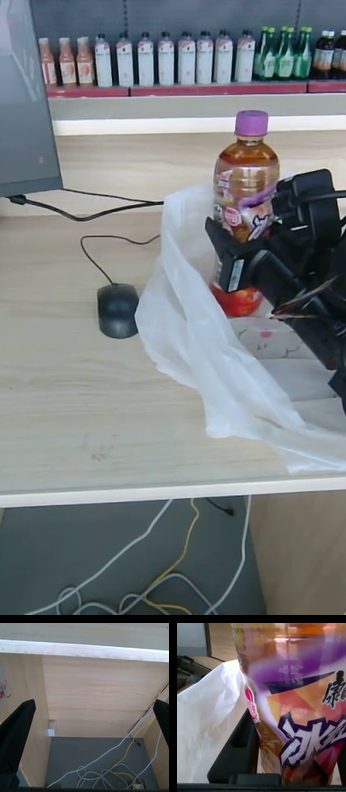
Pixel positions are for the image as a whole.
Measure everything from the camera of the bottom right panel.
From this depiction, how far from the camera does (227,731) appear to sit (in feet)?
0.489

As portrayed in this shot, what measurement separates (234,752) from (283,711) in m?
0.033

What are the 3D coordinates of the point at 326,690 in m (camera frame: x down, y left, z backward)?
(-0.007, -0.026, -0.057)

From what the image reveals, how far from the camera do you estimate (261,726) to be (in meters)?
0.078

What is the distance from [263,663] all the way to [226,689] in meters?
0.082

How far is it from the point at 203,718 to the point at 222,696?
2.3 centimetres

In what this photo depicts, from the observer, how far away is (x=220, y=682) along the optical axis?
0.132 meters

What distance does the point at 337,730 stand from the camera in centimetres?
6.8

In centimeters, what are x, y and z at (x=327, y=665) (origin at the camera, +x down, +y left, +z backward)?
(-1.6, -2.4, -5.3)

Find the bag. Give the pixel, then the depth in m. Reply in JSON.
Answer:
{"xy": [195, 726], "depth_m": 0.122}

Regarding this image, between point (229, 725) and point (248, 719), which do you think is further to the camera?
point (229, 725)

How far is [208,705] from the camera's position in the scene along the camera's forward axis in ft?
0.425

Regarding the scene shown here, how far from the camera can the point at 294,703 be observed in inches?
2.39

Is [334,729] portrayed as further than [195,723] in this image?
No

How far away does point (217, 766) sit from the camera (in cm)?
7.2

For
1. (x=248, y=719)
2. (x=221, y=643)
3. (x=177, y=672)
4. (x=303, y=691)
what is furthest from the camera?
(x=177, y=672)

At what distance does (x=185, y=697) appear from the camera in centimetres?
11.9

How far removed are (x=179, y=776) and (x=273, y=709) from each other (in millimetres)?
79

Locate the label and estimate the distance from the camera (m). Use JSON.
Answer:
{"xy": [317, 717], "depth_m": 0.061}
